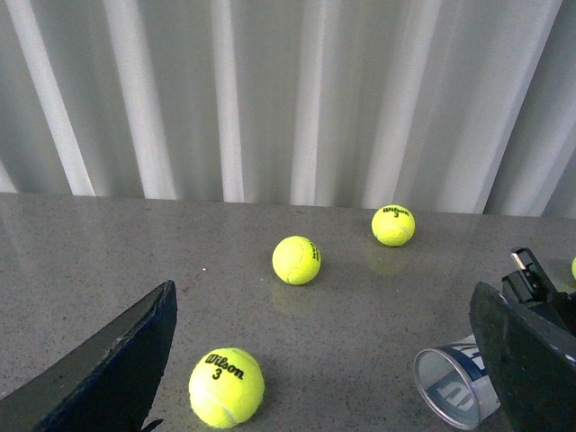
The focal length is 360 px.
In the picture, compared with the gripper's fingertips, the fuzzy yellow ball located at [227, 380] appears lower.
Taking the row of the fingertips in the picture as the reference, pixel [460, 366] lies below it.
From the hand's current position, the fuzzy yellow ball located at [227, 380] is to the left.
